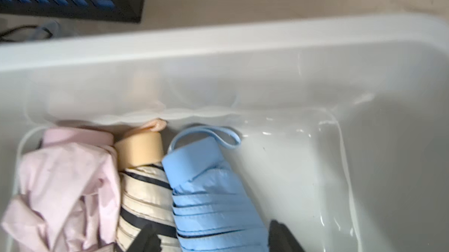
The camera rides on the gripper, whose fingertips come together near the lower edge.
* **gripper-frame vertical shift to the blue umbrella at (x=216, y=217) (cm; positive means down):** 6
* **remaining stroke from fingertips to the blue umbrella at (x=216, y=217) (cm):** 6
